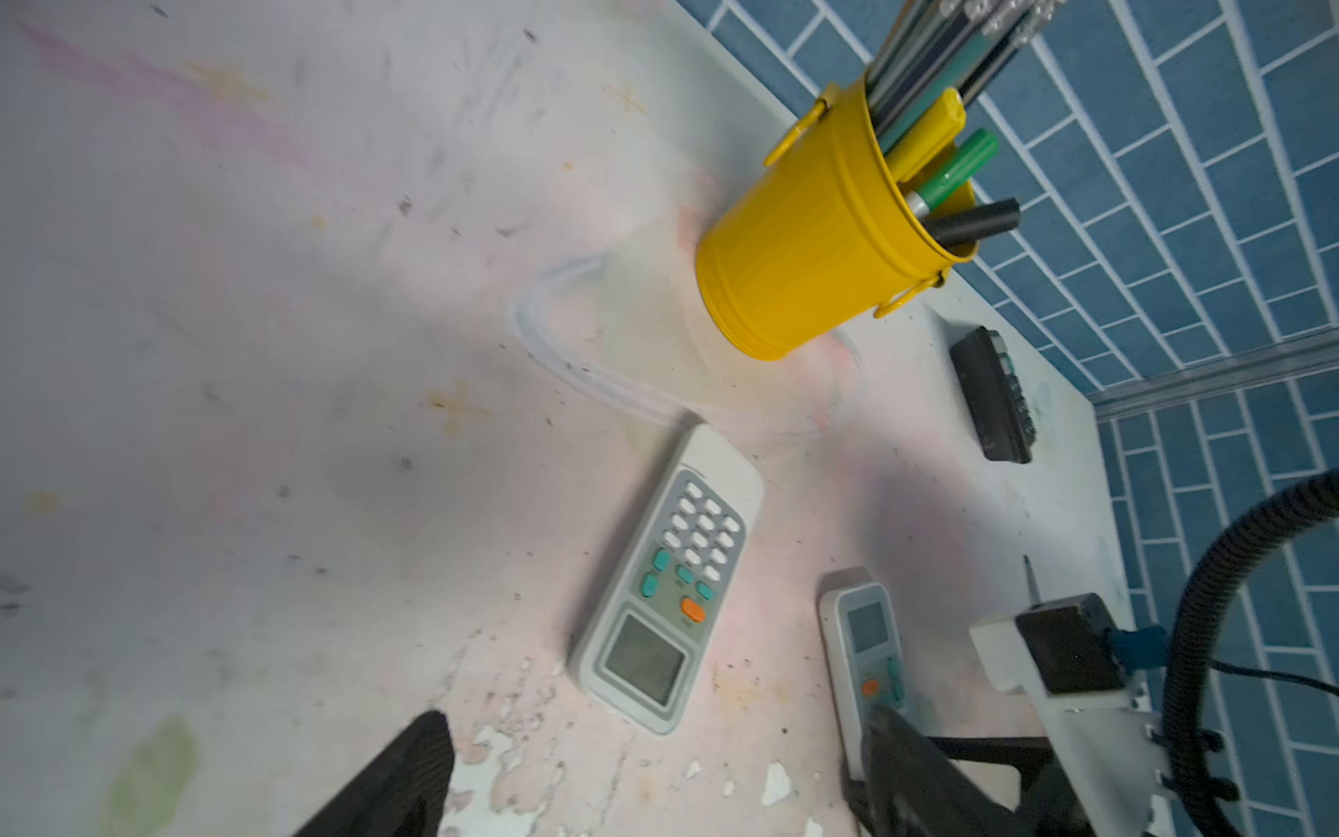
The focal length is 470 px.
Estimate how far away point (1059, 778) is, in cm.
21.6
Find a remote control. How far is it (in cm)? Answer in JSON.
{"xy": [639, 652], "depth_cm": 20.0}
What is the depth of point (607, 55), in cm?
29.2
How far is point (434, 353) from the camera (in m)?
0.196
